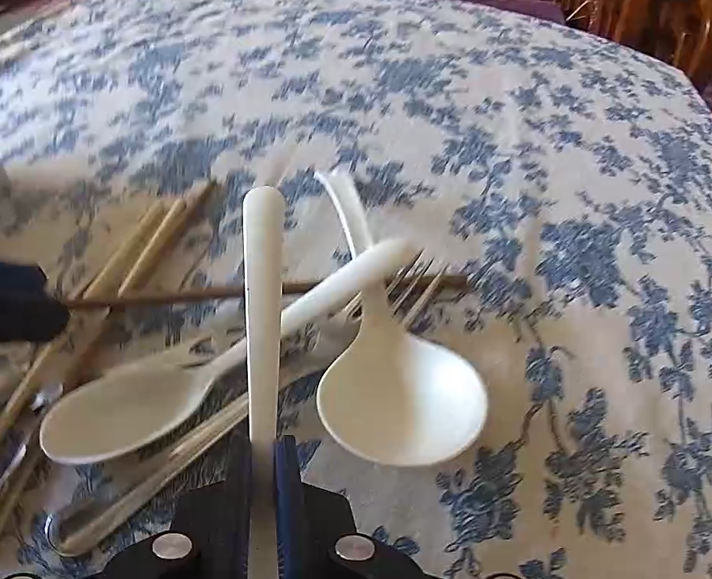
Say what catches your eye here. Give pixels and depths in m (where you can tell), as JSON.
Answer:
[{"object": "floral-clothed worktop", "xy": [622, 210], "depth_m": 0.262}, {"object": "white fork", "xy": [263, 305]}]

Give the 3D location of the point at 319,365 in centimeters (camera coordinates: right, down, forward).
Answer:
(-1.4, 2.9, 18.2)

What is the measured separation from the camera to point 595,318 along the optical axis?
205mm

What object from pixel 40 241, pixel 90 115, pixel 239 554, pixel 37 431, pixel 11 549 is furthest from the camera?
pixel 90 115

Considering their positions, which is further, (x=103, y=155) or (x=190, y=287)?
(x=103, y=155)

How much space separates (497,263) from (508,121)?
0.150 m

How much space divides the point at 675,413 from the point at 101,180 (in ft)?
1.076

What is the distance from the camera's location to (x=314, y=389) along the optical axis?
176mm

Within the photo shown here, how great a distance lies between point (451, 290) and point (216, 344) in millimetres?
102

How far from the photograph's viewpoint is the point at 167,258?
0.217 metres

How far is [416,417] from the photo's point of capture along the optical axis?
15.5 centimetres

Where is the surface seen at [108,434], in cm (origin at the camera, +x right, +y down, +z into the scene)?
(-8.6, 5.1, 15.0)

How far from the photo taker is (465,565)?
135 mm

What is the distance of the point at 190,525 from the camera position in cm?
8.1

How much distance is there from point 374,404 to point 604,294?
0.134 metres

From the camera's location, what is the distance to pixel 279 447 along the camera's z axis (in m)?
0.110

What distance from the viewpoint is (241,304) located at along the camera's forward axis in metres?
0.200

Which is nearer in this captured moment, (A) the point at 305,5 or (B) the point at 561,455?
(B) the point at 561,455
